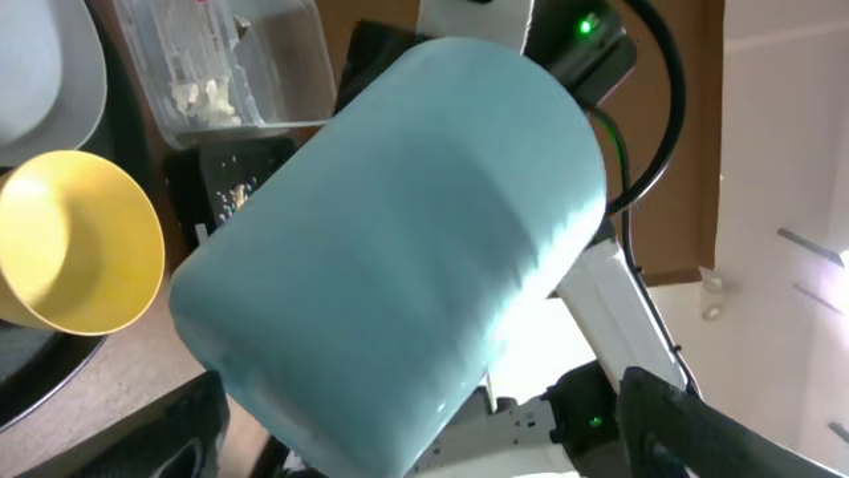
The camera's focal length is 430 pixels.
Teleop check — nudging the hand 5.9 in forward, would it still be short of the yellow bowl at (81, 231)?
yes
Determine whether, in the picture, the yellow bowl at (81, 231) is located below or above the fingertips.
above
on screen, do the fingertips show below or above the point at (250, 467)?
above
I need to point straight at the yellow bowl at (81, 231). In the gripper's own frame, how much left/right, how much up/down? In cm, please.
25.4 cm left, 6.1 cm down
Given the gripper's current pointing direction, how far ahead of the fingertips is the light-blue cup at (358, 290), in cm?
around 0.6 cm
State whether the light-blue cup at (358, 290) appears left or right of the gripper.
left
